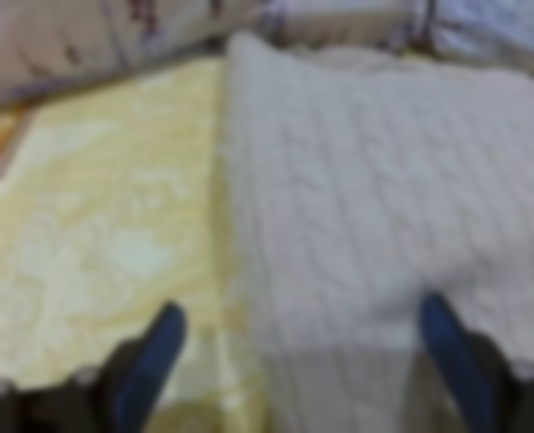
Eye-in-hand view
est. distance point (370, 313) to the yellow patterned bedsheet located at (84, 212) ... 6 inches
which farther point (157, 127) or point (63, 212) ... Point (157, 127)
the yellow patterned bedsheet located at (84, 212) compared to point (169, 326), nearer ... Point (169, 326)
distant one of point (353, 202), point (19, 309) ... Point (19, 309)
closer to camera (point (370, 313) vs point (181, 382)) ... Point (370, 313)
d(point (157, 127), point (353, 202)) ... 6 inches
